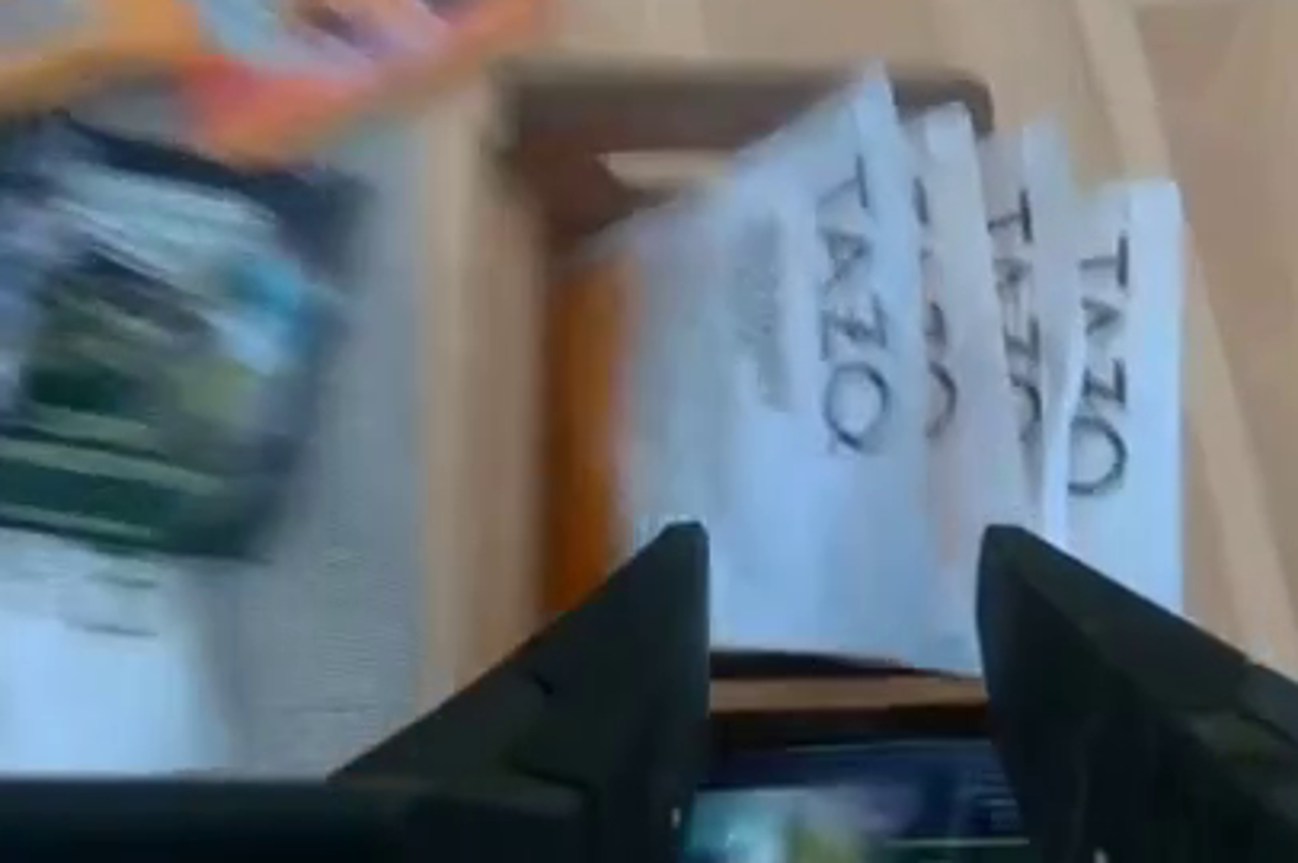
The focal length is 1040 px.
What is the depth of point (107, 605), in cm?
17.7
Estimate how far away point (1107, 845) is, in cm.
7.6
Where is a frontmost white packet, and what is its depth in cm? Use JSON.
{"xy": [775, 365], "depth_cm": 13.5}
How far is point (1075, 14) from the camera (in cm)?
22.6
